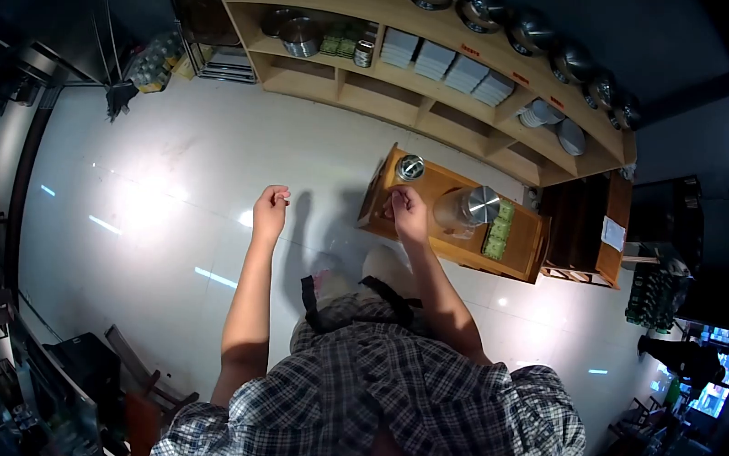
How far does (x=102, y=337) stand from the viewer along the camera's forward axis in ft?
3.966

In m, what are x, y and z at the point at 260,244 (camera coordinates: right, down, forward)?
(-0.177, 0.027, 0.453)

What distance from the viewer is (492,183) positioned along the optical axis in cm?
160.8

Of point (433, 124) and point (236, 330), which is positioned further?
point (433, 124)

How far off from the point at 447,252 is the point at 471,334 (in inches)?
19.01

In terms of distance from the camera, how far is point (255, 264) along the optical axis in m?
0.443

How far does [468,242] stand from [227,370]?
776 mm

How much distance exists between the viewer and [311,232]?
144.4cm

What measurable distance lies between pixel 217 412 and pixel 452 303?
0.379 metres

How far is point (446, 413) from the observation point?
0.632ft

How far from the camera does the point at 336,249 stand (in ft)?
4.792

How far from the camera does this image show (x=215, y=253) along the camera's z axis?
4.709 feet

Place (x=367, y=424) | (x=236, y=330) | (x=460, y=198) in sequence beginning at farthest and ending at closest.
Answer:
1. (x=460, y=198)
2. (x=236, y=330)
3. (x=367, y=424)

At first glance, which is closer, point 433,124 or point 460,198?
point 460,198

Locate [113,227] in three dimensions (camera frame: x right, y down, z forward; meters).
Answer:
(-1.719, -0.013, 1.348)

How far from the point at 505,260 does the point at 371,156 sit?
2.880 feet

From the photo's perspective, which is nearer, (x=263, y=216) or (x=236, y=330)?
(x=236, y=330)

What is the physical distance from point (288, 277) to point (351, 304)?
0.979 m

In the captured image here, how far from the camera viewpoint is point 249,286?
0.426 m

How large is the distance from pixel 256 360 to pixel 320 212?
3.598 feet

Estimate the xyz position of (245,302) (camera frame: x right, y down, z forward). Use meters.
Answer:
(-0.192, 0.121, 0.413)

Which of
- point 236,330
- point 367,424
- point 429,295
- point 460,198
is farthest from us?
point 460,198

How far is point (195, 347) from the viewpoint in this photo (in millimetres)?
1393
